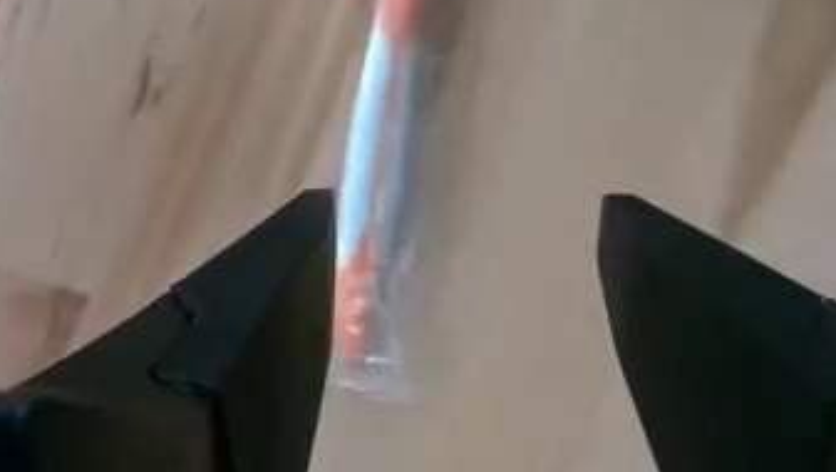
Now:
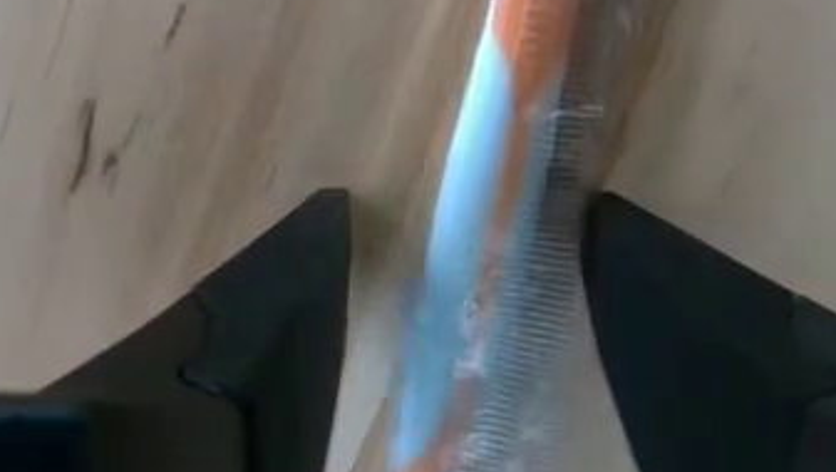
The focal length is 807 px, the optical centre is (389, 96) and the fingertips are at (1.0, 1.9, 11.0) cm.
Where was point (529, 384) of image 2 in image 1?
[404, 219]
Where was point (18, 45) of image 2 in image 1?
[108, 31]
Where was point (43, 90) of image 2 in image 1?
[120, 56]
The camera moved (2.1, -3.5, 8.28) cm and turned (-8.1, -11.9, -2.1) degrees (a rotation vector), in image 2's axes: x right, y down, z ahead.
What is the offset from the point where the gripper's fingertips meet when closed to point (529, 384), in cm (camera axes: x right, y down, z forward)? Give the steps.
Match in image 1: (404, 219)
Lens distortion: small
With the camera's turn undone = (404, 219) rotated by (8.1, 11.9, 2.1) degrees = (571, 109)
Disparity in y = 109 - 384 = -275 px
Pixels from centre = 109 - 96 = 13 px
Depth = (focal length * move down - pixels from centre * move ahead) / disparity = (807 * (-3.5) - 13 * 8.28) / (-275) = (-2824.5 - 107.64) / (-275) = -2932.14 / (-275) = 10.7 cm
Right of the camera = (x - centre x) * depth / focal length = (529 - 389) * 10.7 / 807 = 1.9 cm
Down from the camera = (y - centre y) * depth / focal length = (384 - 96) * 10.7 / 807 = 3.8 cm
Offset = (right, down, depth) - fingertips = (1.9, 3.8, 10.7) - (1.0, 1.9, 11.0) = (0.9, 1.9, -0.3) cm
Between the fingers? maybe
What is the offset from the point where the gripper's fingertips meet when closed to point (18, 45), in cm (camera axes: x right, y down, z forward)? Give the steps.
Match in image 1: (108, 31)
Lens distortion: small
With the camera's turn undone = (108, 31) rotated by (8.1, 11.9, 2.1) degrees = (286, -87)
Disparity in x = 286 - 18 = 268 px
Pixels from centre = 286 - 389 = -103 px
Depth = (focal length * move right - pixels from centre * move ahead) / disparity = (807 * 2.1 - (-103) * 8.28) / 268 = (1694.7 - (-852.84)) / 268 = 2547.54 / 268 = 9.5 cm
Right of the camera = (x - centre x) * depth / focal length = (18 - 389) * 9.5 / 807 = -4.4 cm
Down from the camera = (y - centre y) * depth / focal length = (45 - 96) * 9.5 / 807 = -0.6 cm
Offset = (right, down, depth) - fingertips = (-4.4, -0.6, 9.5) - (1.0, 1.9, 11.0) = (-5.4, -2.5, -1.5) cm
Between the fingers? no
